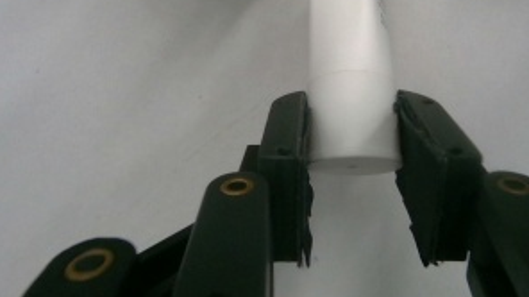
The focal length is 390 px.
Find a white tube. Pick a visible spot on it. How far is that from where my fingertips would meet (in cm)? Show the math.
Where the fingertips would meet: at (346, 124), depth ≈ 11.2 cm
White tube: at (351, 83), depth ≈ 8.2 cm
Ahead = object depth − fingertip depth = 8.2 − 11.2 = -3.0 cm
Right of the fingertips ≈ -0.2 cm
Down from the fingertips ≈ -1.0 cm
Straight-line distance = √(ahead² + right² + down²) = √((-3.0)² + (-0.2)² + (-1.0)²) = 3.2 cm
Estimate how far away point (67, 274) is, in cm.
5.4
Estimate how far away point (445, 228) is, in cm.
7.0
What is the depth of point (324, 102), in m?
0.08
